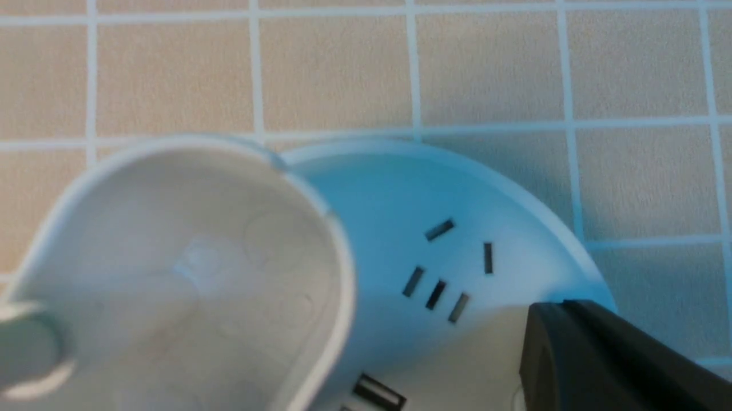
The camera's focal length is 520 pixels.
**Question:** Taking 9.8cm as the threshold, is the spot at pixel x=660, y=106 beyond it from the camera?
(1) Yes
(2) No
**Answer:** 1

